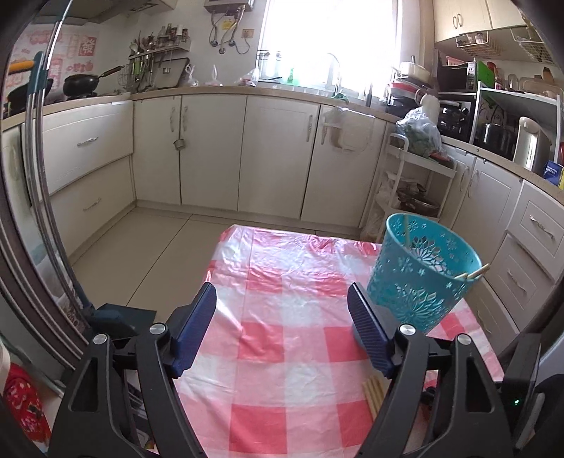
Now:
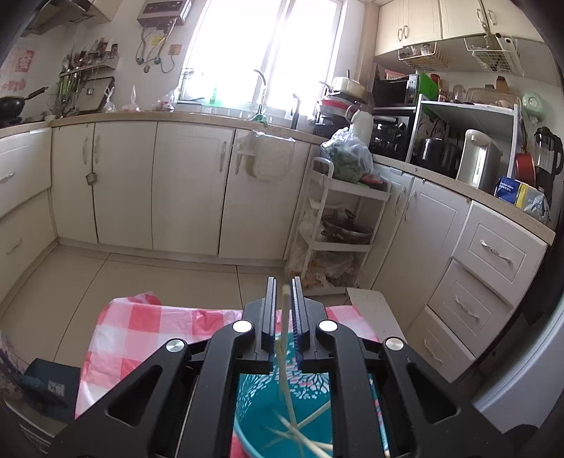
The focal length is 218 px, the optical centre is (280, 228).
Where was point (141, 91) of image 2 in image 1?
[220, 70]
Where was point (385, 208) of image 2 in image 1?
[452, 184]
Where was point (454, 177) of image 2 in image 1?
[510, 159]
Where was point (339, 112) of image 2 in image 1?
[408, 94]
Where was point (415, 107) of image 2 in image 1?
[475, 94]
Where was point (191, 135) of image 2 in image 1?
[280, 108]
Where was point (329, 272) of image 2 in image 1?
hidden
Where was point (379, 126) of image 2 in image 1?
[444, 110]
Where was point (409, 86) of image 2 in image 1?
[469, 73]
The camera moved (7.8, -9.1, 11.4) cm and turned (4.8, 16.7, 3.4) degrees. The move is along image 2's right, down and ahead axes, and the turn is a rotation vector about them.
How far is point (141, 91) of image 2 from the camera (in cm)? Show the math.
In image 1: (220, 70)
Lens distortion: too large to triangulate
Estimated depth ≈ 102.8 cm
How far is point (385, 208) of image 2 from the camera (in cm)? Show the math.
In image 1: (452, 184)
Lens distortion: too large to triangulate
Estimated depth ≈ 97.3 cm
